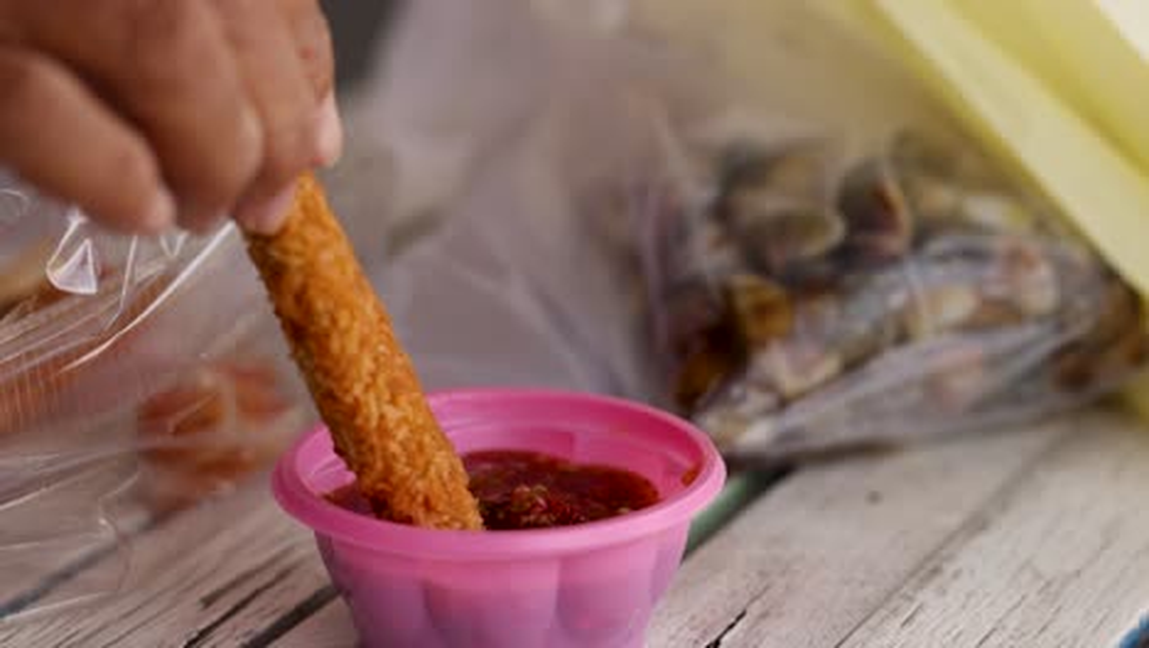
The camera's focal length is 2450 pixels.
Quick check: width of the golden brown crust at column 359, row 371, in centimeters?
About 1.7 cm

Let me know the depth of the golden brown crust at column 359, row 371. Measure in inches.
About 16.2 in

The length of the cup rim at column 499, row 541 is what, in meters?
About 0.075 m

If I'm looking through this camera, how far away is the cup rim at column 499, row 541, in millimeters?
About 409 mm

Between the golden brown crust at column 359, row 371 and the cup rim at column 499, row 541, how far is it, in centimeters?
About 3.7 cm

